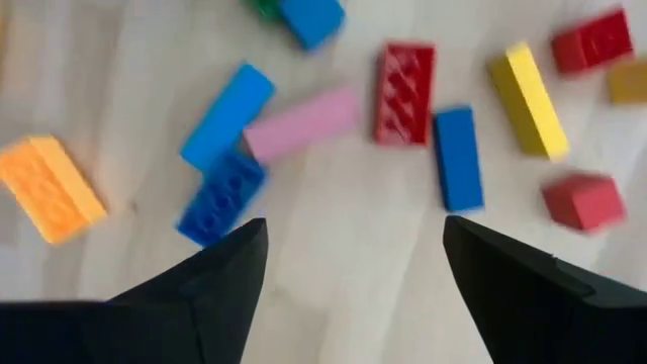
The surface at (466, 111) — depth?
21.8 cm
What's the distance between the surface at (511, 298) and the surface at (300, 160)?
17.5 cm
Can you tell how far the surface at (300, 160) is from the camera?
23.3 cm
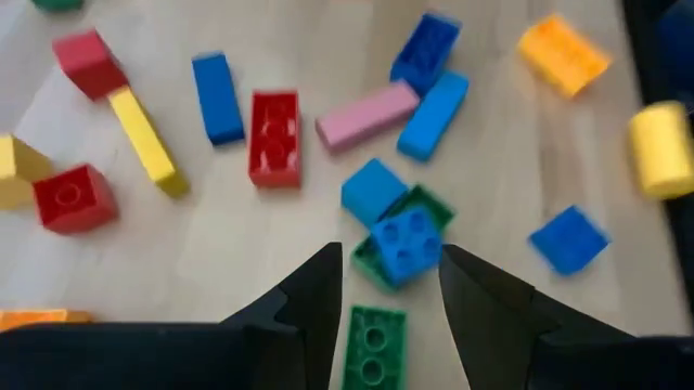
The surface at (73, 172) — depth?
21.0 cm
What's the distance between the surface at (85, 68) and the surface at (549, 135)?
33.8 cm
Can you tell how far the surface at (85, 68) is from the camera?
23.4 cm
